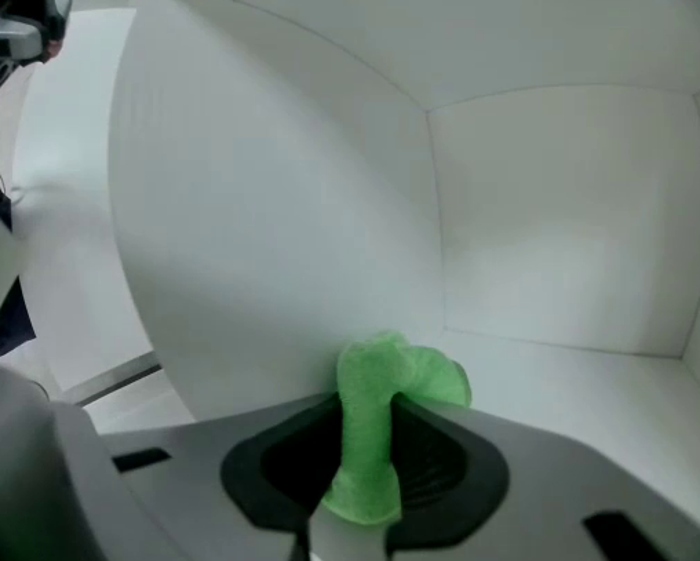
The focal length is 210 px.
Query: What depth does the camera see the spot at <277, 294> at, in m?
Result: approx. 0.088 meters
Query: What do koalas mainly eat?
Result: Eucalyptus leaves
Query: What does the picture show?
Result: A gripper with black fingers holds a soft, bright green cloth-like item against the white panels of a box-like space.
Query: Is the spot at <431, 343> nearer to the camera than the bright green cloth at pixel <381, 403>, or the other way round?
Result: the bright green cloth at pixel <381, 403>
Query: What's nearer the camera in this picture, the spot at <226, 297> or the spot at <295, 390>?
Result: the spot at <226, 297>
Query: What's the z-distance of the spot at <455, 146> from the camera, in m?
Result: approx. 0.177 meters
